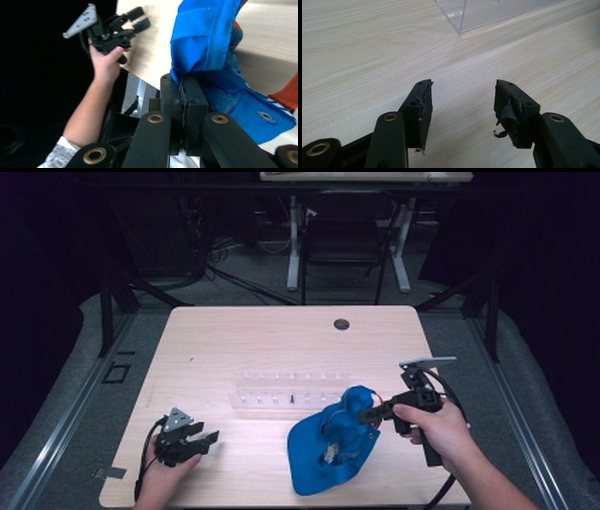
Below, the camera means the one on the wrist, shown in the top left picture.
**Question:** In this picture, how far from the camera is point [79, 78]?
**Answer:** Approximately 1.42 m.

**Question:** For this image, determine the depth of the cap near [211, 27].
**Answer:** Its depth is about 0.09 m.

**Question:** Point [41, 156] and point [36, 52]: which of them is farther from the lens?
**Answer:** It would be point [41, 156].

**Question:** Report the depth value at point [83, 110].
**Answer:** Point [83, 110] sits about 0.49 m away.

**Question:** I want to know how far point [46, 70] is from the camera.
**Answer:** The depth is 1.27 m.

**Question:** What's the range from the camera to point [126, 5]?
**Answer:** Roughly 0.55 m from the viewpoint.

